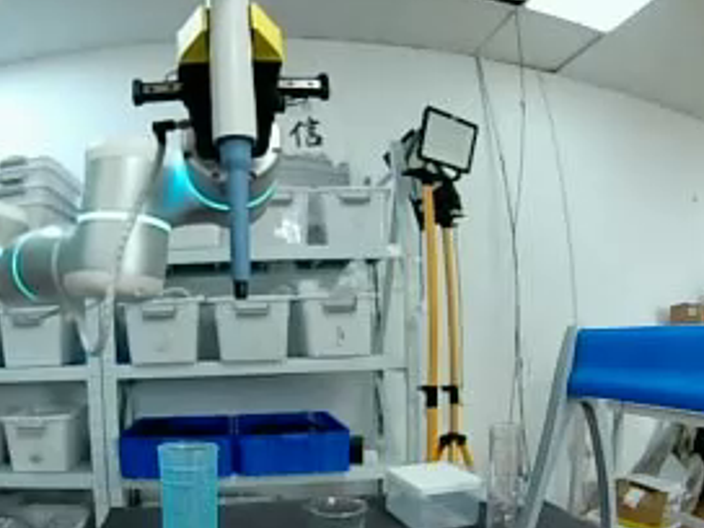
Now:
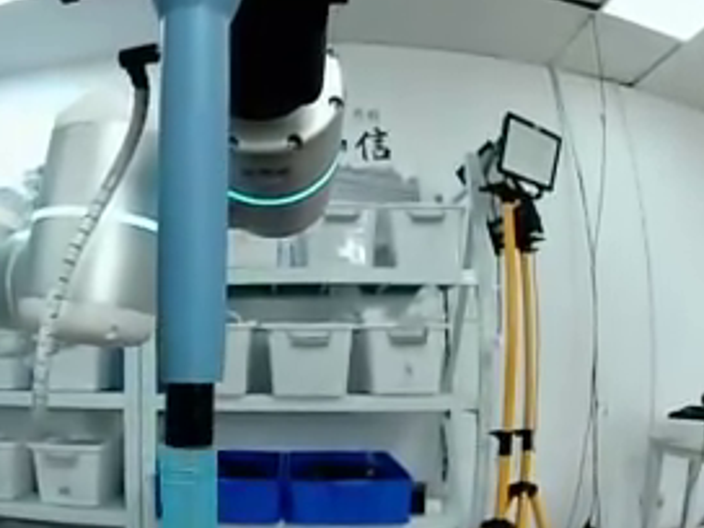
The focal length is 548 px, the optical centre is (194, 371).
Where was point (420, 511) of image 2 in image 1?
[359, 461]
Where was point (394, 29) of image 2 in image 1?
[323, 25]
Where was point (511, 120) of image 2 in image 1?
[430, 112]
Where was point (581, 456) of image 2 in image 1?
[508, 410]
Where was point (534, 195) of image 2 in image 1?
[453, 177]
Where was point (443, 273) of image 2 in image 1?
[371, 248]
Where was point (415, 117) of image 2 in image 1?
[344, 105]
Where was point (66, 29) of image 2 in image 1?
[18, 31]
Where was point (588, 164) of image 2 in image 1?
[509, 145]
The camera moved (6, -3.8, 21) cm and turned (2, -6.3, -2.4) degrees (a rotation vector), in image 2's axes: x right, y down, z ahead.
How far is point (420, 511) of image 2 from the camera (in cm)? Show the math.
Same point in image 1: (359, 461)
Lens distortion: too large to triangulate
Depth ≈ 175.7 cm
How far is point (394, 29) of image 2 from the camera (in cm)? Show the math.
Same point in image 1: (323, 25)
Lens distortion: too large to triangulate
Depth ≈ 208.2 cm
